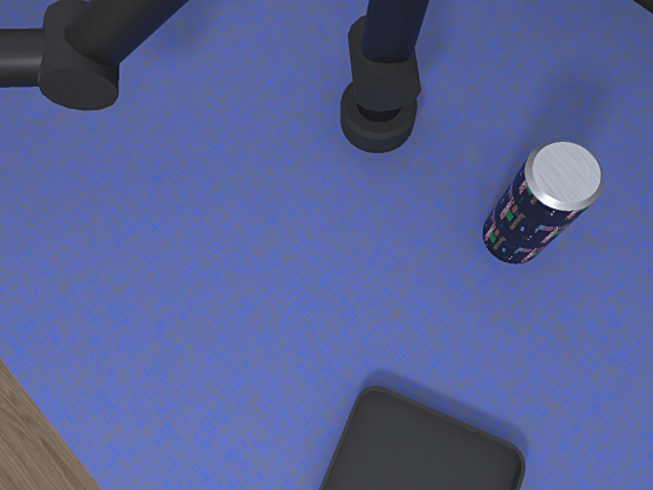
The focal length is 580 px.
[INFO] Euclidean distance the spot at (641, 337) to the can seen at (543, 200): 18.9cm.
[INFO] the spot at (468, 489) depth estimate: 45.3cm.
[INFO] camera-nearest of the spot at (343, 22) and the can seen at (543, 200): The can seen at (543, 200).
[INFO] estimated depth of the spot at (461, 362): 48.7cm.
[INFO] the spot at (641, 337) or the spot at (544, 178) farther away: The spot at (641, 337).
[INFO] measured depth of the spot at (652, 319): 49.5cm.
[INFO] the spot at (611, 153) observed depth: 54.4cm.
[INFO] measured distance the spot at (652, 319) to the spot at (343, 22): 40.1cm.
